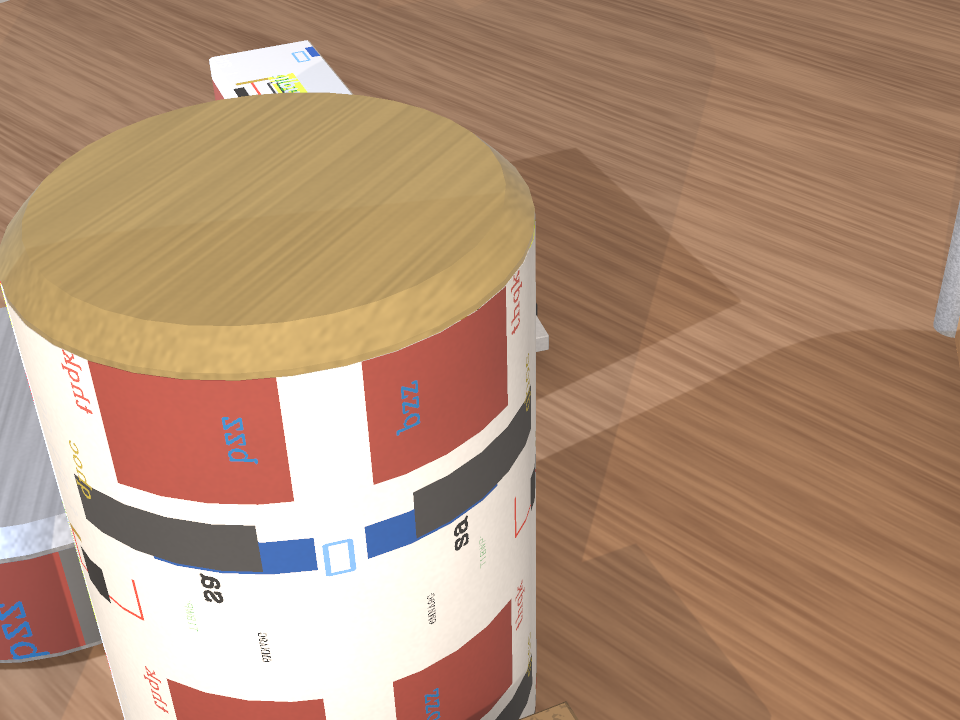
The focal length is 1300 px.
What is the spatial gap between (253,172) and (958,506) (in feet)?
0.59

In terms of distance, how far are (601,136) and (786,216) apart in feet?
0.25

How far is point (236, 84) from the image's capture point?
0.31 meters

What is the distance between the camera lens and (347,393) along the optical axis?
15.7 centimetres

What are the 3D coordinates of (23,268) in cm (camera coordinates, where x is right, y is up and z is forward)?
(-5.9, 1.2, 16.7)

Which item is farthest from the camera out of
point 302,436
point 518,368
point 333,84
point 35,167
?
point 35,167

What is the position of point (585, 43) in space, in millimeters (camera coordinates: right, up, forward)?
(41, 122, 502)

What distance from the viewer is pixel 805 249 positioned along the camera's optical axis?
375 millimetres

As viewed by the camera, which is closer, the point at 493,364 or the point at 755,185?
the point at 493,364

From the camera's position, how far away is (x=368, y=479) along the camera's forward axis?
0.17 meters

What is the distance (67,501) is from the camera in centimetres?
18.6

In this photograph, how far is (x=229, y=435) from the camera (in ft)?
0.52

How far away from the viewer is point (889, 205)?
1.294ft

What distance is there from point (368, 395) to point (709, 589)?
0.13m

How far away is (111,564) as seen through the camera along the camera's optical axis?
18.2 cm

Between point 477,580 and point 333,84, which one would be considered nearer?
point 477,580

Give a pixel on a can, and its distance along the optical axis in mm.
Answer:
(292, 407), 156 mm

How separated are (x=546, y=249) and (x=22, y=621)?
0.618ft
